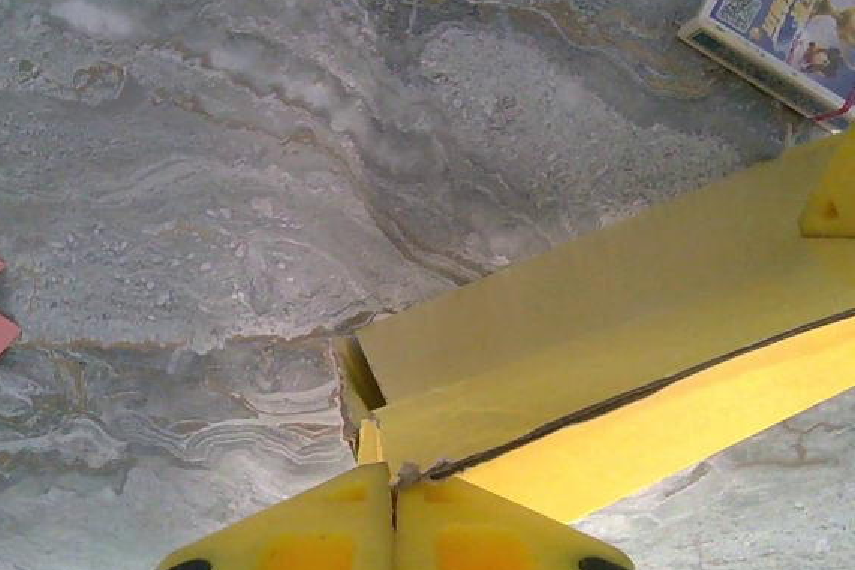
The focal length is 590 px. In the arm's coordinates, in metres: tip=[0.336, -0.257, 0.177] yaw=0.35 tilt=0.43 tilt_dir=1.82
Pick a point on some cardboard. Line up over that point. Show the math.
Cardboard: pixel (613, 406)
Going straight down, the gripper lands at: (373, 355)
Offset right in the picture ≈ 0.033 m
Offset up in the picture ≈ 0.016 m (measured in the arm's xy plane; from this camera angle, the point appears below the landing spot)
Picture right, in the arm's axes = (cos(yaw), sin(yaw)) = (cos(0.35), sin(0.35)) = (0.939, 0.343)
Picture up, in the arm's axes = (-sin(yaw), cos(yaw)) = (-0.343, 0.939)
Move = offset right * picture right + offset up * picture up = 0.033 * (0.939, 0.343) + 0.016 * (-0.343, 0.939) = (0.025, 0.026) m
Target = tip + move = (0.336, -0.257) + (0.025, 0.026) = (0.361, -0.231) m
Length of the move = sqrt(0.025^2 + 0.026^2) = 0.036 m
Lined up to begin with (within 0.02 m)? 0.036 >= 0.02, so no
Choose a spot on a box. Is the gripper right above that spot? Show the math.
Box: pixel (776, 15)
Going straight down, the gripper lands at: (373, 355)
Offset right in the picture ≈ 0.160 m
Offset up in the picture ≈ 0.137 m
Picture right, in the arm's axes = (cos(yaw), sin(yaw)) = (cos(0.35), sin(0.35)) = (0.939, 0.343)
Picture up, in the arm's axes = (-sin(yaw), cos(yaw)) = (-0.343, 0.939)
Move = offset right * picture right + offset up * picture up = 0.160 * (0.939, 0.343) + 0.137 * (-0.343, 0.939) = (0.103, 0.184) m
Target = tip + move = (0.336, -0.257) + (0.103, 0.184) = (0.439, -0.073) m
Length of the move = sqrt(0.103^2 + 0.184^2) = 0.211 m
Lined up (within 0.02 m)? 0.211 >= 0.02, so no
